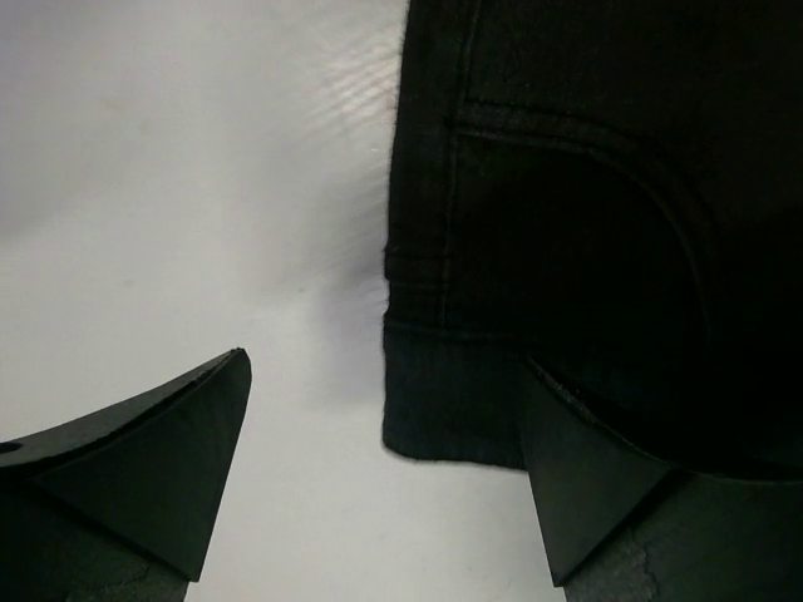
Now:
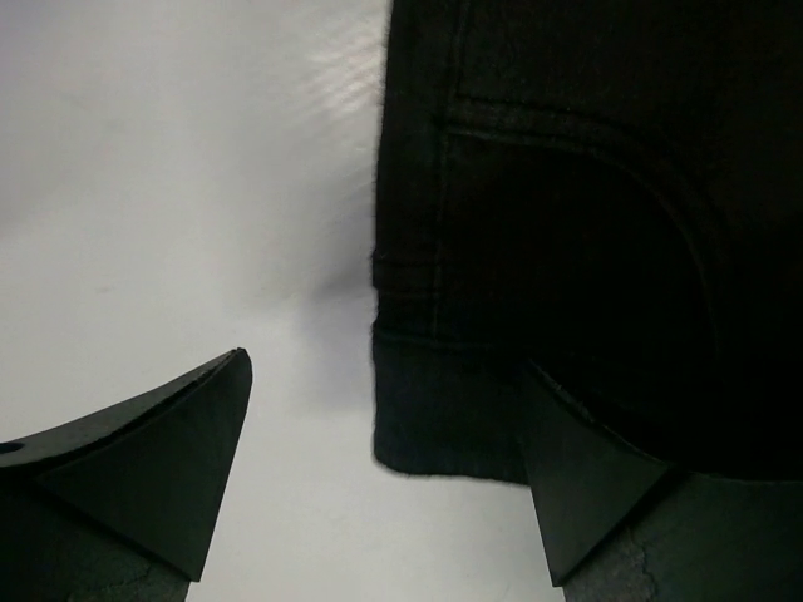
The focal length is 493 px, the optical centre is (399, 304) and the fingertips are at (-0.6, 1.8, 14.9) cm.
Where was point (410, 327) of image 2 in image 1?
[420, 317]
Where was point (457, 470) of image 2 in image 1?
[462, 456]
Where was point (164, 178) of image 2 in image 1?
[188, 176]
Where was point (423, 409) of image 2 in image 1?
[431, 396]
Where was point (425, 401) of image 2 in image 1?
[434, 389]
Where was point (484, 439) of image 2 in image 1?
[490, 424]
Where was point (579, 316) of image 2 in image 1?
[579, 308]
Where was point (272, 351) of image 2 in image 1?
[287, 343]
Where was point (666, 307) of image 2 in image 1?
[662, 300]
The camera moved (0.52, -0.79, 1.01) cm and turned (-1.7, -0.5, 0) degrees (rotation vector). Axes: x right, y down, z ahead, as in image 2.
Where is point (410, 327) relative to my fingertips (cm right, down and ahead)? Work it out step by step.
Match in image 1: (420, 317)
Lens distortion: small
Corrected for the turn = (420, 317) rotated by (1.7, 0.5, 0) degrees = (424, 302)
Shift in y = 302 - 327 = -25 px
Pixels from centre = 302 - 304 = -2 px
Depth = (focal length · move down - pixels from centre · move ahead) / shift = (493 · (-0.79) - (-2) · 1.01) / (-25) = (-389.47 - (-2.02)) / (-25) = -387.45 / (-25) = 15.5 cm
Right of the camera = (x - centre x) · depth / focal length = (410 - 399) · 15.5 / 493 = 0.3 cm
Down from the camera = (y - centre y) · depth / focal length = (327 - 304) · 15.5 / 493 = 0.7 cm
Offset = (right, down, depth) - fingertips = (0.3, 0.7, 15.5) - (-0.6, 1.8, 14.9) = (0.9, -1.1, 0.6) cm
Between the fingers? maybe
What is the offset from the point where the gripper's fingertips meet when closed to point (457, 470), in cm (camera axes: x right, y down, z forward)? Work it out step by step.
Match in image 1: (462, 456)
Lens distortion: small
Corrected for the turn = (462, 456) rotated by (1.7, 0.5, 0) degrees = (466, 440)
Shift in y = 440 - 470 = -30 px
Pixels from centre = 440 - 304 = 136 px
Depth = (focal length · move down - pixels from centre · move ahead) / shift = (493 · (-0.79) - 136 · 1.01) / (-30) = (-389.47 - 137.36) / (-30) = -526.83 / (-30) = 17.6 cm
Right of the camera = (x - centre x) · depth / focal length = (457 - 399) · 17.6 / 493 = 2.1 cm
Down from the camera = (y - centre y) · depth / focal length = (470 - 304) · 17.6 / 493 = 5.9 cm
Offset = (right, down, depth) - fingertips = (2.1, 5.9, 17.6) - (-0.6, 1.8, 14.9) = (2.7, 4.1, 2.7) cm
Between the fingers? no
